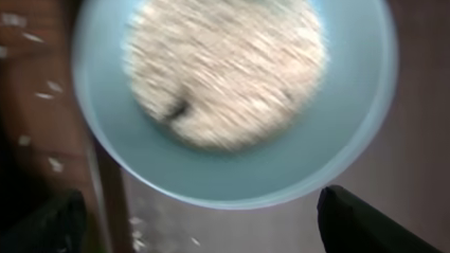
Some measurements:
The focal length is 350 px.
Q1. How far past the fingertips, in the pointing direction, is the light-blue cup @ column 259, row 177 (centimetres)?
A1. 5.9 cm.

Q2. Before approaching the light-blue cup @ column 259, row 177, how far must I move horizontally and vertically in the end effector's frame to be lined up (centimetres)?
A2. 2.8 cm to the right; 4.2 cm down.

